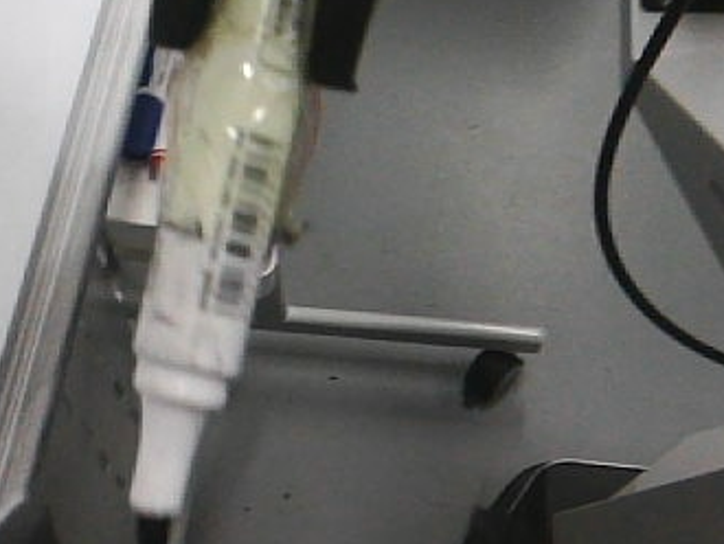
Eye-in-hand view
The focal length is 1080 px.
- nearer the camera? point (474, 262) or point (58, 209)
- point (58, 209)
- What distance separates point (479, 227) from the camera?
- 4.3 feet
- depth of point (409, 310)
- 4.2 feet
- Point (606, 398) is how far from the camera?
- 4.1 feet
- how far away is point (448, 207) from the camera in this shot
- 4.4 feet
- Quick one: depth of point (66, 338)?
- 1.0 feet
